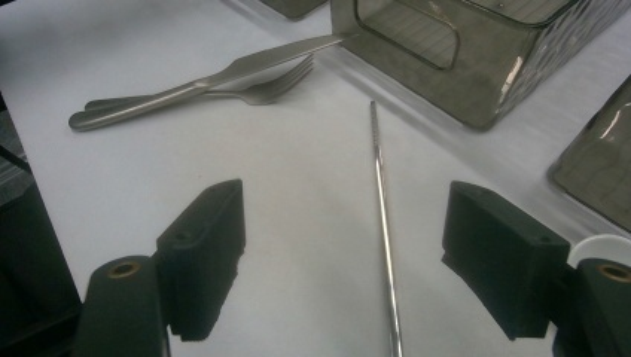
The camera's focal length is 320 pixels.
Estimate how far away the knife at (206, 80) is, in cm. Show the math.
Physical size ≈ 21.9 cm
Endpoints: (70, 126), (342, 35)
Apparent size = √((342 - 70)² + (126 - 35)²) = 287 px
Distance = focal length × physical size / apparent size = 320 × 21.9 / 287 = 24.4 cm
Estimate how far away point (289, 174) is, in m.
0.208
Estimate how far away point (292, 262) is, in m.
0.176
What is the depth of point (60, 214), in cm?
20.8
